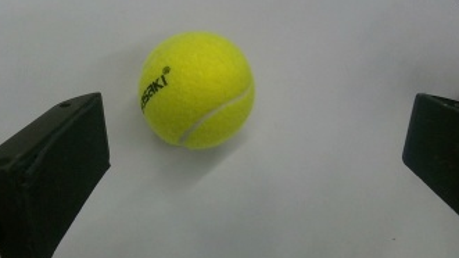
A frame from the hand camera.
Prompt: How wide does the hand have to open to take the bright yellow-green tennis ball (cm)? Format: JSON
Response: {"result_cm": 6.1}

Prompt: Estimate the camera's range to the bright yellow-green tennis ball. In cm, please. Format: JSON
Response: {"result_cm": 14.3}

